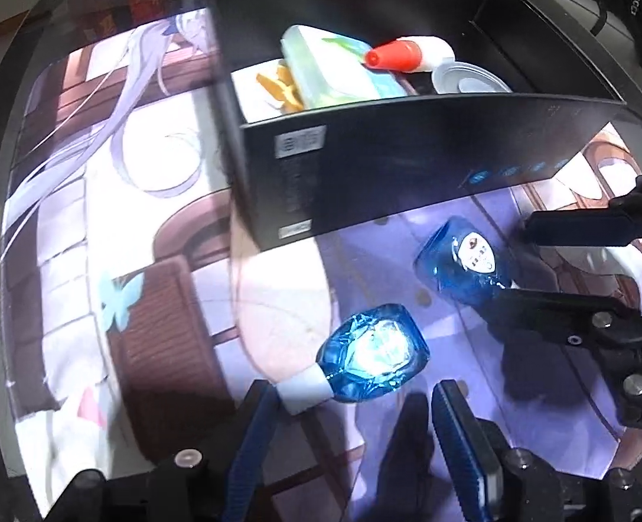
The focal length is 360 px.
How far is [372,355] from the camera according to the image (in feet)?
0.389

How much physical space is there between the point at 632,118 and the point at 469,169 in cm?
29.1

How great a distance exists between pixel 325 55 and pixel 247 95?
1.79 inches

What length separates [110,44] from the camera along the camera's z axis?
204 mm

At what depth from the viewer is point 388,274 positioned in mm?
151

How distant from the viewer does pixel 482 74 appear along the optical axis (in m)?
0.186

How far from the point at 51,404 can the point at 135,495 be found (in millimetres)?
92

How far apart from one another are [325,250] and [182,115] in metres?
0.111

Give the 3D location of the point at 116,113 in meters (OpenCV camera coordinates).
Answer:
(-0.120, -0.088, 0.176)

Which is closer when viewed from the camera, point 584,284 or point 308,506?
point 308,506

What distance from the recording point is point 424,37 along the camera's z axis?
0.189 m

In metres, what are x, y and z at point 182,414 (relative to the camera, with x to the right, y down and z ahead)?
(-0.054, 0.057, 0.123)

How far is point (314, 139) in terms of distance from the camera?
0.094 m

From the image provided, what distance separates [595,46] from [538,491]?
514 mm

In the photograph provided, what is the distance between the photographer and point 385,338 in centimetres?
12.2

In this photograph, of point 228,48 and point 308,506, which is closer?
point 308,506

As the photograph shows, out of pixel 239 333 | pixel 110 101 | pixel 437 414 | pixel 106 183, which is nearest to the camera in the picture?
pixel 437 414

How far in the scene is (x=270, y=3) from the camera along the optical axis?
15.2 cm

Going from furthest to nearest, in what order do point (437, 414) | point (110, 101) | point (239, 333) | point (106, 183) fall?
point (110, 101) > point (106, 183) > point (239, 333) > point (437, 414)

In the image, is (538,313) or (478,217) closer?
(538,313)

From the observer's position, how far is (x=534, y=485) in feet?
0.191

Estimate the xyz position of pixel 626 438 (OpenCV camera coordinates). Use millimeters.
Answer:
(167, 95, 128)

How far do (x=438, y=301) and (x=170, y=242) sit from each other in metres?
0.118
